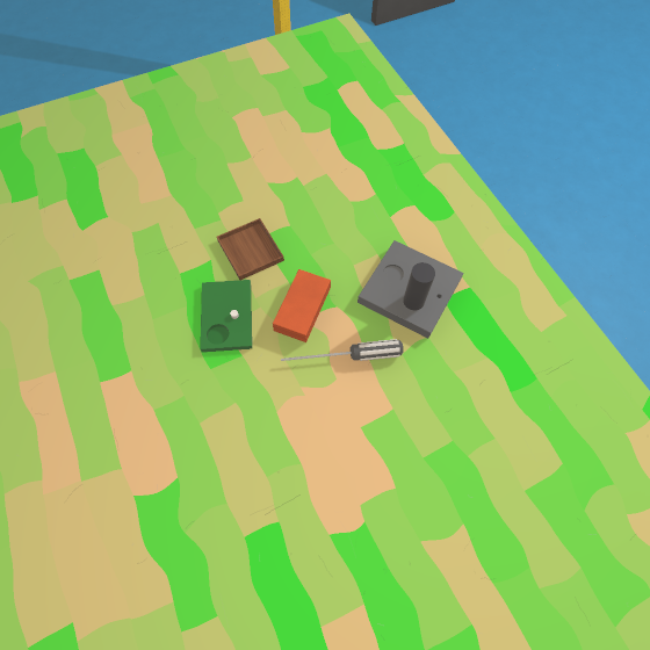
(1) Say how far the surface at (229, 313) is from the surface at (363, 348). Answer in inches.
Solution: 7 inches
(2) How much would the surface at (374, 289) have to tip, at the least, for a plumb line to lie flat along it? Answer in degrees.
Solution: 90 degrees
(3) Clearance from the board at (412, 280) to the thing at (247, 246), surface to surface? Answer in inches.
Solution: 5 inches
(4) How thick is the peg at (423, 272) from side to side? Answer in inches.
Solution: 1 inch
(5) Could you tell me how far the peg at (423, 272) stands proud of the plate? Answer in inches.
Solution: 3 inches
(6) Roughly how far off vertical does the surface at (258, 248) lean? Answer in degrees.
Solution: 90 degrees
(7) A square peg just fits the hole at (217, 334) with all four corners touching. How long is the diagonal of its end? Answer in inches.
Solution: 1 inch
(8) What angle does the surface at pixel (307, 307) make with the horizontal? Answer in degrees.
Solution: 0 degrees
